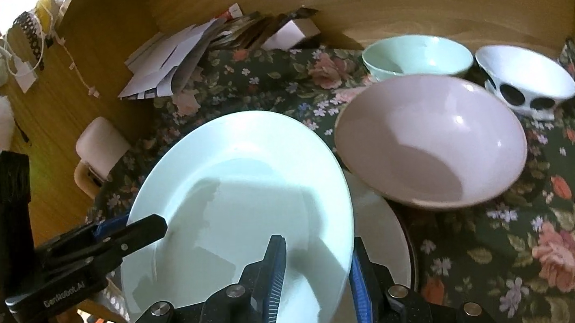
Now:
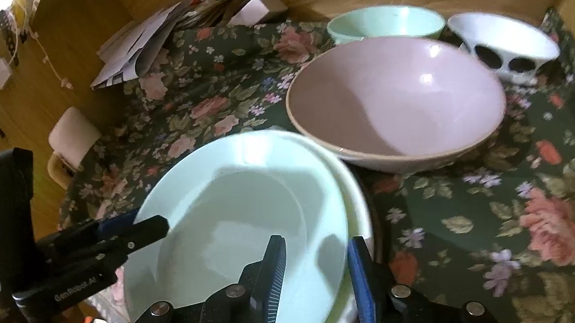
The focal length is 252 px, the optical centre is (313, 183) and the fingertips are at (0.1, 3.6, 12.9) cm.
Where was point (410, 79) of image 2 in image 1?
[443, 118]
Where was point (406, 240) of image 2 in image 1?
[437, 268]
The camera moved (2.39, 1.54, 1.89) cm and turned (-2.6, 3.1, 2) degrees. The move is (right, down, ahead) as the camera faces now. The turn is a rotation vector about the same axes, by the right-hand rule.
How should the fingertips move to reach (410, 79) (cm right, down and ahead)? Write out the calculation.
Same point in image 1: (443, 118)
Lens distortion: too large to triangulate
Estimated depth ≈ 20.3 cm
Right of the camera ≈ 8.8 cm
Down from the camera ≈ -9.6 cm
From the fingertips = (right, down, depth) − fingertips = (8.8, -9.6, 20.3) − (0.1, 3.6, 12.9) = (8.7, -13.2, 7.4) cm
Between the fingers? no
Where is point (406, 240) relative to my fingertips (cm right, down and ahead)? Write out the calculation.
Same point in image 1: (437, 268)
Lens distortion: too large to triangulate
Estimated depth ≈ 14.4 cm
Right of the camera ≈ 5.7 cm
Down from the camera ≈ 3.5 cm
From the fingertips = (right, down, depth) − fingertips = (5.7, 3.5, 14.4) − (0.1, 3.6, 12.9) = (5.6, -0.1, 1.5) cm
Between the fingers? no
